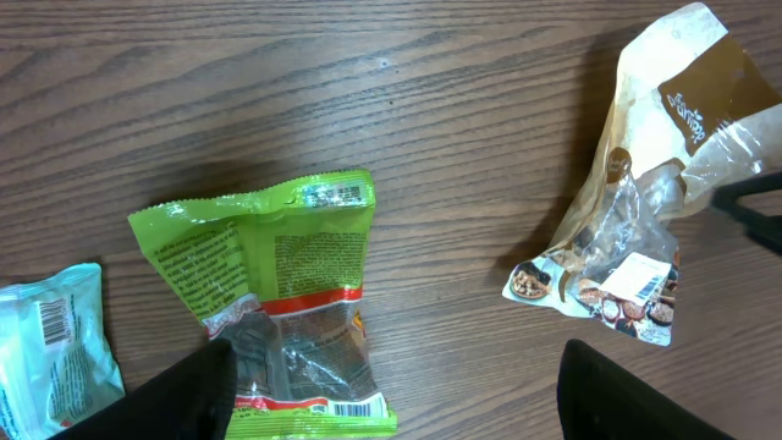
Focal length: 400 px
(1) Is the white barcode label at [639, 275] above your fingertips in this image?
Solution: yes
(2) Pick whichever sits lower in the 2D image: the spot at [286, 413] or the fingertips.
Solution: the spot at [286, 413]
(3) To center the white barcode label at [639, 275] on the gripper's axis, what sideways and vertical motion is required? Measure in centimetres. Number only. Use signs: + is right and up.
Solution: [17.9, -8.8]
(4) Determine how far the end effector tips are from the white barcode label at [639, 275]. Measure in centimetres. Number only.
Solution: 26.1
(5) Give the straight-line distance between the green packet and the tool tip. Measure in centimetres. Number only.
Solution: 16.1
